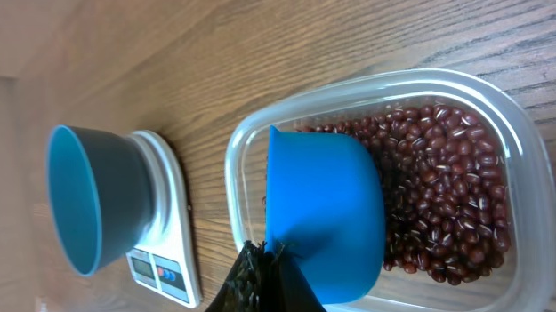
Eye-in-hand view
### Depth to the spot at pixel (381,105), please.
about 0.153 m

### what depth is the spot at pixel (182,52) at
about 0.330 m

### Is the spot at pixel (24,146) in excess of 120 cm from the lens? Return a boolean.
false

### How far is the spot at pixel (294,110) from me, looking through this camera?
about 0.164 m

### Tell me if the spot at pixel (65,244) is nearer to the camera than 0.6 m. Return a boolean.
true

